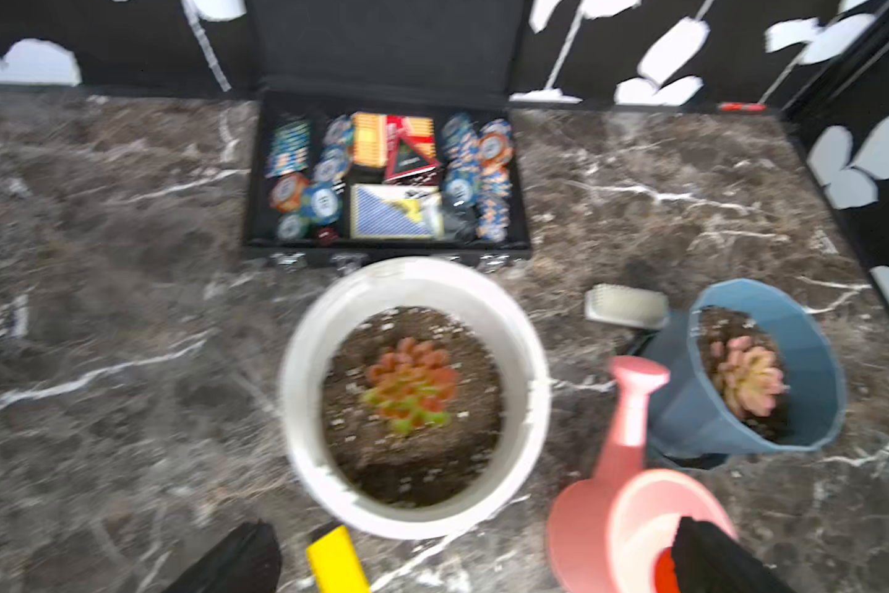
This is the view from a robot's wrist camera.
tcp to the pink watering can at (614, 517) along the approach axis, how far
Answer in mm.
Approx. 120 mm.

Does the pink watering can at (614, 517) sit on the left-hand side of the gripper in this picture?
no

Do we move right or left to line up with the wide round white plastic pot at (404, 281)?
Pretty sure it's left.

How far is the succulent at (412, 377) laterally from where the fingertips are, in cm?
Approximately 4.2 cm to the left.

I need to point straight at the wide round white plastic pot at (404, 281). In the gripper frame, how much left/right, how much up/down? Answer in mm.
The gripper should go 50 mm to the left and 34 mm down.

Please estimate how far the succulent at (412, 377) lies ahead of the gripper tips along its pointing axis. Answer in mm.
172 mm from the fingertips.

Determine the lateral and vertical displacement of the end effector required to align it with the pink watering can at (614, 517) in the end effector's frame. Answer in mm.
In the gripper's own frame, pointing the fingers straight at the pink watering can at (614, 517) calls for a shift of 92 mm to the right and 150 mm down.

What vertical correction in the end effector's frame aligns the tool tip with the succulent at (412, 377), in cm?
The TCP, moving up or down in the gripper frame to center on the succulent at (412, 377), needs to go 8.4 cm down.

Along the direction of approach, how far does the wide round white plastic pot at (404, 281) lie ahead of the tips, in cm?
About 21.2 cm along the axis.

